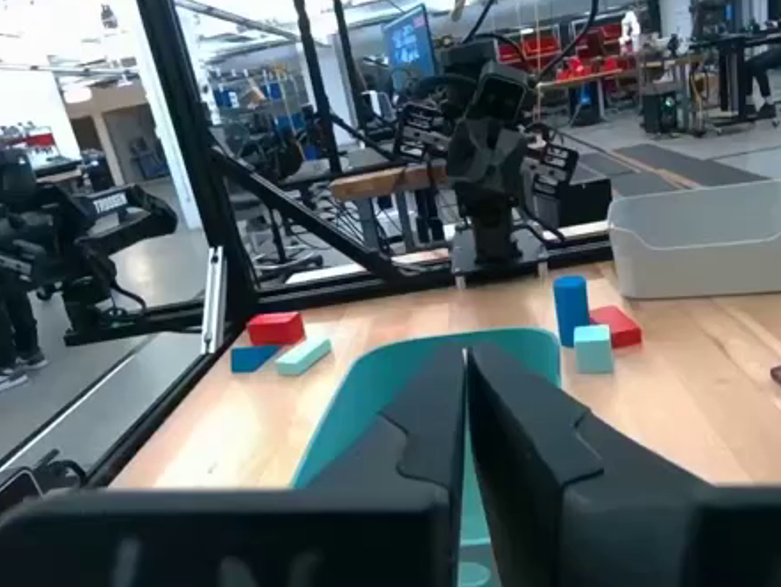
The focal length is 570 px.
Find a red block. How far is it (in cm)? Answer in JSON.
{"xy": [275, 328], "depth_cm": 66.6}
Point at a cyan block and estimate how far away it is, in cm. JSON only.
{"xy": [590, 336], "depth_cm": 47.6}
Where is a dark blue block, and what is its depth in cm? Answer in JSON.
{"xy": [252, 355], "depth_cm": 63.0}
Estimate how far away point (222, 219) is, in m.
0.748
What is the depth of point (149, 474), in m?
0.453
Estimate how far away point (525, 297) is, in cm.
66.3
